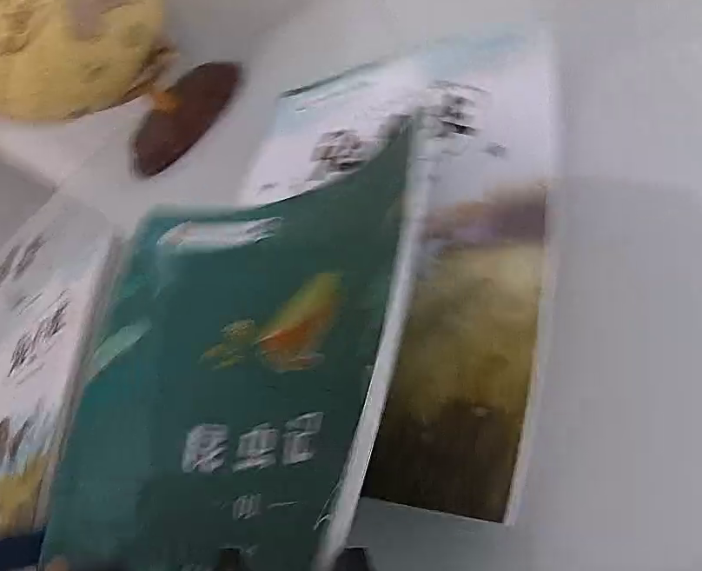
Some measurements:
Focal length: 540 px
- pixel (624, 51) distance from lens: 22.0 centimeters
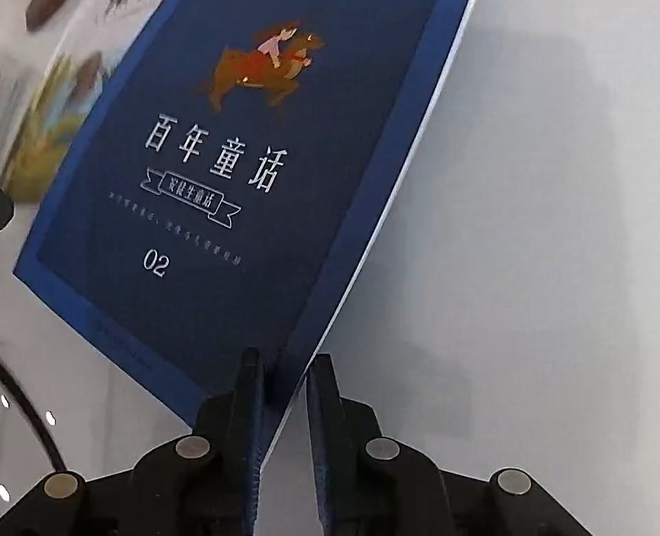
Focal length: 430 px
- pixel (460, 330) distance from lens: 12.4 centimeters
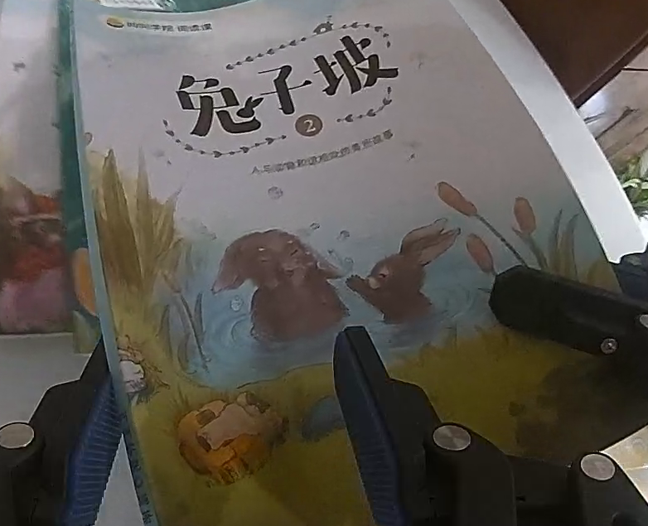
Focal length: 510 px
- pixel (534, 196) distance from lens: 15.9 centimeters
